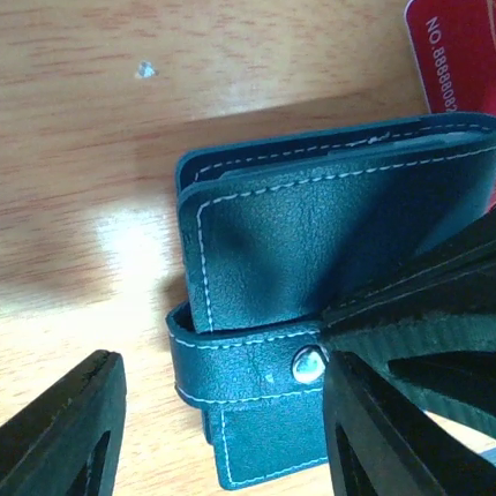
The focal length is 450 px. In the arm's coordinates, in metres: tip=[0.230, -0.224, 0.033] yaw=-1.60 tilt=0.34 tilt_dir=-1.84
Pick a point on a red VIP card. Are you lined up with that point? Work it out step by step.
Red VIP card: at (472, 23)
Where the gripper would land: (211, 344)
Offset right in the picture ≈ 0.065 m
Offset up in the picture ≈ 0.064 m
Picture right, in the arm's axes = (cos(yaw), sin(yaw)) = (cos(-1.60), sin(-1.60)) = (-0.029, -1.000)
Picture up, in the arm's axes = (-sin(yaw), cos(yaw)) = (1.000, -0.029)
Move = offset right × picture right + offset up × picture up = 0.065 × (-0.029, -1.000) + 0.064 × (1.000, -0.029) = (0.062, -0.067) m
New position = tip + move = (0.230, -0.224) + (0.062, -0.067) = (0.292, -0.291) m
Length of the move = √(0.062² + (-0.067)²) = 0.091 m
Lined up (within 0.02 m)? 0.091 ≥ 0.02, so no
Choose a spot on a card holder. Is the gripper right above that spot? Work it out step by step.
Card holder: at (292, 222)
Where the gripper would land: (211, 344)
Offset right in the picture ≈ 0.018 m
Offset up in the picture ≈ 0.029 m
Picture right, in the arm's axes = (cos(yaw), sin(yaw)) = (cos(-1.60), sin(-1.60)) = (-0.029, -1.000)
Picture up, in the arm's axes = (-sin(yaw), cos(yaw)) = (1.000, -0.029)
Move = offset right × picture right + offset up × picture up = 0.018 × (-0.029, -1.000) + 0.029 × (1.000, -0.029) = (0.028, -0.019) m
New position = tip + move = (0.230, -0.224) + (0.028, -0.019) = (0.258, -0.243) m
Length of the move = √(0.028² + (-0.019)²) = 0.034 m
Lined up (within 0.02 m)? 0.034 ≥ 0.02, so no
